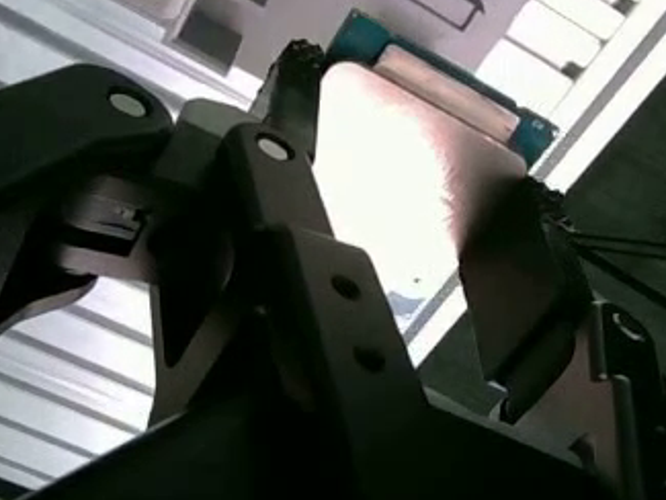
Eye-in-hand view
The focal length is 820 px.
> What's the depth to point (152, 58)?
Point (152, 58) sits about 41.1 centimetres away.
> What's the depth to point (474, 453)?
Point (474, 453) sits about 8.4 centimetres away.
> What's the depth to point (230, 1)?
Point (230, 1) sits about 38.2 centimetres away.
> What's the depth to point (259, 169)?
Point (259, 169) sits about 10.3 centimetres away.
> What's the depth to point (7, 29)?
Point (7, 29) sits about 40.4 centimetres away.
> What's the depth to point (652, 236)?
Point (652, 236) sits about 143.0 centimetres away.
